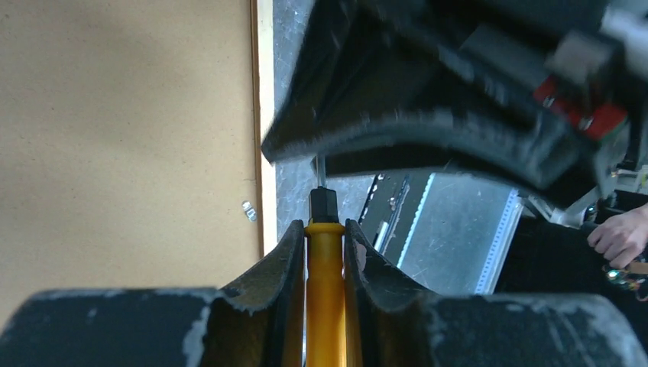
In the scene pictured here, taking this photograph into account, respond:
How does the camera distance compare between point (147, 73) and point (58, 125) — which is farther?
point (147, 73)

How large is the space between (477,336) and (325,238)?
0.101 m

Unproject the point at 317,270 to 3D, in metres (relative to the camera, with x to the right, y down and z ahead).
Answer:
(-0.004, 0.032, 0.125)

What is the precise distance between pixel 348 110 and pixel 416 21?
38mm

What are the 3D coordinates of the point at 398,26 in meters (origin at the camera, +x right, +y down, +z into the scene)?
(0.021, -0.048, 0.100)

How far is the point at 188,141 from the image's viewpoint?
26.5 cm

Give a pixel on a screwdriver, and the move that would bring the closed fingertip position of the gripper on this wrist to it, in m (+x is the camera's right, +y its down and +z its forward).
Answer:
[325,306], offset (0.000, 0.026, -0.030)

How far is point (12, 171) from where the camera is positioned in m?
0.201

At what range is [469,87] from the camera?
9.6 cm

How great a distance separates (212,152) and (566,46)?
0.255 meters

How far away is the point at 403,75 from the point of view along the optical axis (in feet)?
0.358

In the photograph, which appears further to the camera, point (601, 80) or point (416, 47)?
point (416, 47)

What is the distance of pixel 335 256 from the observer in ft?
0.421

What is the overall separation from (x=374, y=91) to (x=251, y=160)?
21.0 cm

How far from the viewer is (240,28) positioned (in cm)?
27.3

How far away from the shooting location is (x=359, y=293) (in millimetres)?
73

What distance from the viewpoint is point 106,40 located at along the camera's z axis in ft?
0.711

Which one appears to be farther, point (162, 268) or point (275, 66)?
point (275, 66)
